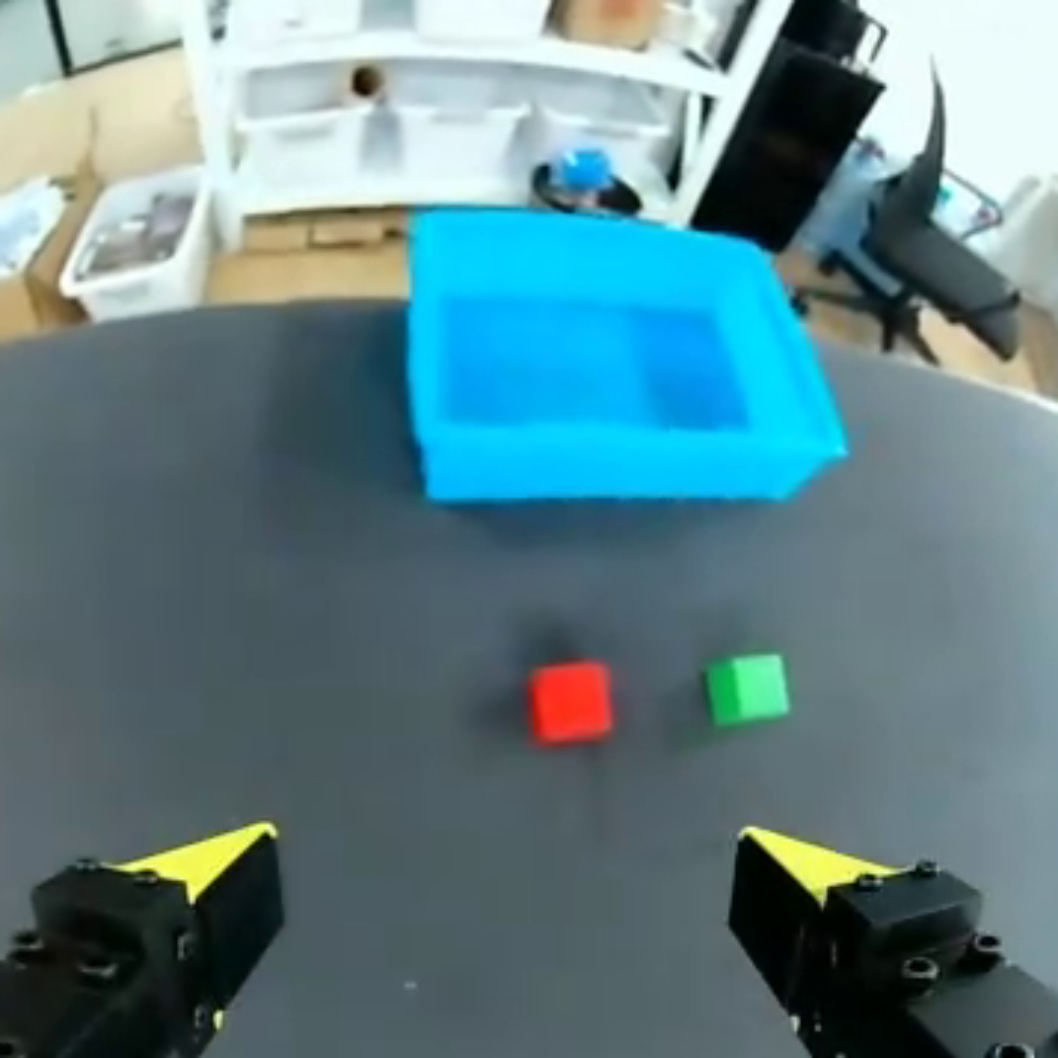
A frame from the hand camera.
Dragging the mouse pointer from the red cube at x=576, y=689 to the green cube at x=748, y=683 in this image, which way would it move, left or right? Right
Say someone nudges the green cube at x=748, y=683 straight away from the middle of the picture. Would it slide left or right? Right
